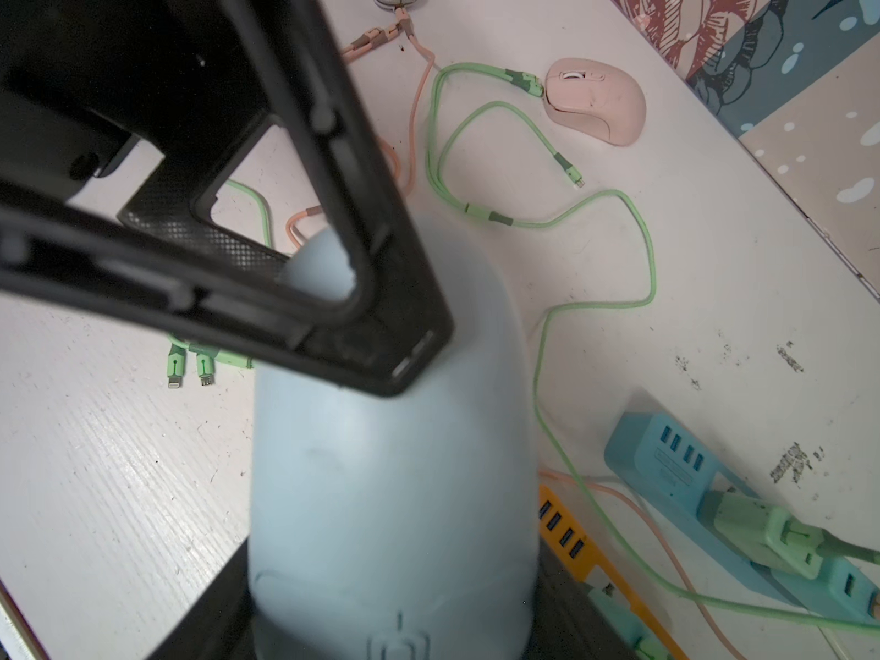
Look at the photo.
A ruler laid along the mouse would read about 4 inches.
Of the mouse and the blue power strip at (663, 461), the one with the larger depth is the mouse.
